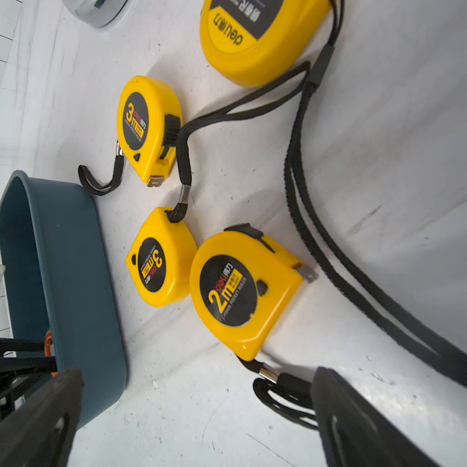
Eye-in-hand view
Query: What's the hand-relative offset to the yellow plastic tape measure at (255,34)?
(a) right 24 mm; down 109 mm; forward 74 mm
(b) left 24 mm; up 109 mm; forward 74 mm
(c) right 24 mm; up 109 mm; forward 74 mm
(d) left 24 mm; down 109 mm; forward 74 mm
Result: (c) right 24 mm; up 109 mm; forward 74 mm
